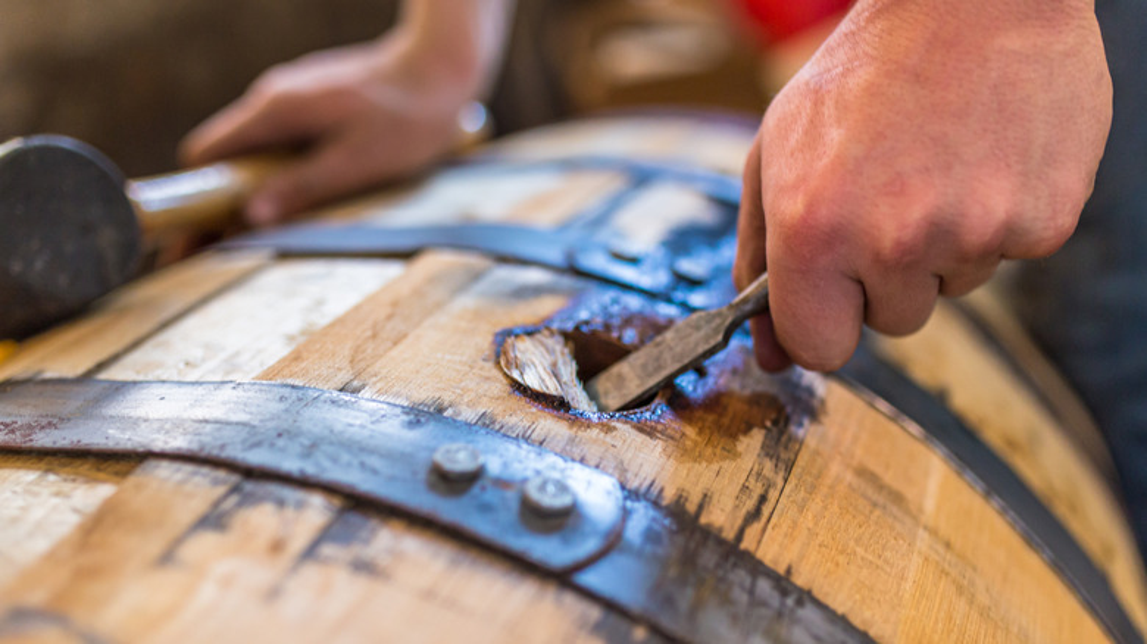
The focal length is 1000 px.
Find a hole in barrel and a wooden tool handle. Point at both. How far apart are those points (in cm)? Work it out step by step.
Hole in barrel: pixel (561, 365), depth ~ 43.7 cm
Wooden tool handle: pixel (200, 193), depth ~ 62.1 cm
Difference across the image ~ 24.6 cm
Depth difference = 62.1 - 43.7 = 18.4 cm
Distance = sqrt(difference across the image**2 + depth difference**2) = sqrt(24.6**2 + 18.4**2) = 30.7 cm
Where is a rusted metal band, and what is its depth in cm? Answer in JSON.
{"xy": [563, 246], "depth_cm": 53.0}
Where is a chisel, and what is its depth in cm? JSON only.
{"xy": [675, 350], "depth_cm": 42.4}
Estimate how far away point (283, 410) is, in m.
0.368
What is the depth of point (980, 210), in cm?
37.8
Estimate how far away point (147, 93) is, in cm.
87.3
